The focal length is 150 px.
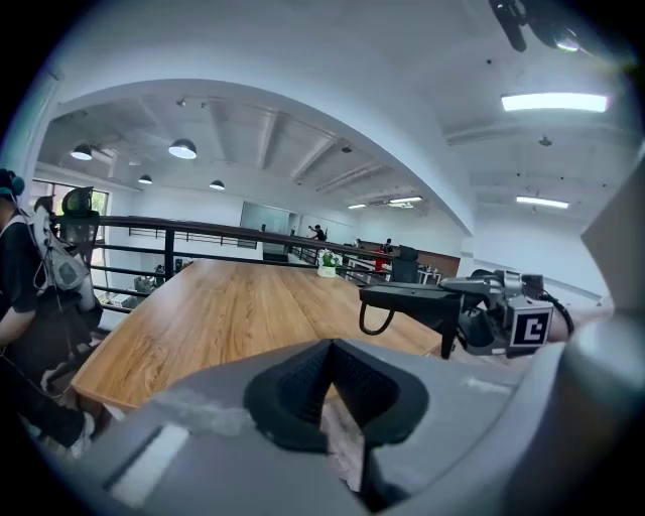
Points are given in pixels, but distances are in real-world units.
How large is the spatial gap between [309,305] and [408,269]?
155.6 centimetres

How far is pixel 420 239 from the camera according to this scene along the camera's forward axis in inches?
181.82

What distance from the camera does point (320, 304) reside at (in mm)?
612

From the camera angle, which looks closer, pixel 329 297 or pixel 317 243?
pixel 329 297

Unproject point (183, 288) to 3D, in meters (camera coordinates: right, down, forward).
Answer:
(-0.525, 0.103, 0.446)

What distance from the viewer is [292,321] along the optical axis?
449 millimetres

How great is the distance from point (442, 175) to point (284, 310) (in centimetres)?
327.5

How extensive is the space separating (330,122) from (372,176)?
11.173ft

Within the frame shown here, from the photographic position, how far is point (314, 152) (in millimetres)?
3584

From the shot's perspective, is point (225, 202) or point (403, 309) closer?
point (403, 309)

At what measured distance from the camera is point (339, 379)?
91 millimetres

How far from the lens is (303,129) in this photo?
8.873 feet

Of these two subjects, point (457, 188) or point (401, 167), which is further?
point (457, 188)

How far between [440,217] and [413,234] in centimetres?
107.8

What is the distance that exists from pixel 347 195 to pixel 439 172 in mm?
3983

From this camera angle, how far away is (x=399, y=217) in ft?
17.055

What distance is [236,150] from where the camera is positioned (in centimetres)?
359.6

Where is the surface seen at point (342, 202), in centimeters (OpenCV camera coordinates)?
(69.9, -233.7, 575.7)

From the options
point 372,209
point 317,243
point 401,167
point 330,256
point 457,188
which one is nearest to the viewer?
point 330,256

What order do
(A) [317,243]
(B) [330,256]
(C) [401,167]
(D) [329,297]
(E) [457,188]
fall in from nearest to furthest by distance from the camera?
(D) [329,297], (B) [330,256], (A) [317,243], (C) [401,167], (E) [457,188]

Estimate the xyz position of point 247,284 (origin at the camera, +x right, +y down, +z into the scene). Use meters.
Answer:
(-0.351, 0.108, 0.647)

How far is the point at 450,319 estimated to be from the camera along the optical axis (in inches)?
6.88

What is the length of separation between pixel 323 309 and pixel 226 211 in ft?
18.677
